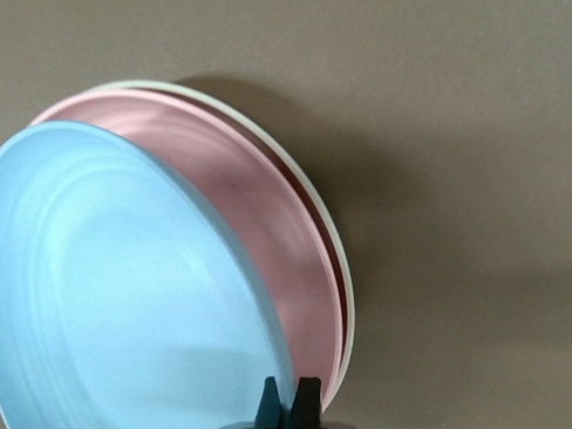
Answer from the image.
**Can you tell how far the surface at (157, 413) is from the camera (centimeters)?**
20.8 cm

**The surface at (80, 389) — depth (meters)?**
0.232 m

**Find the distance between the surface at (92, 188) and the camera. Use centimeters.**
19.7 cm

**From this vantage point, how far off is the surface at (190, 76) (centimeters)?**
21.9 cm

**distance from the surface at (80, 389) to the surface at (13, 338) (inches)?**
1.7 in

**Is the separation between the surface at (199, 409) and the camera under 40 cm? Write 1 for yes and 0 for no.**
1

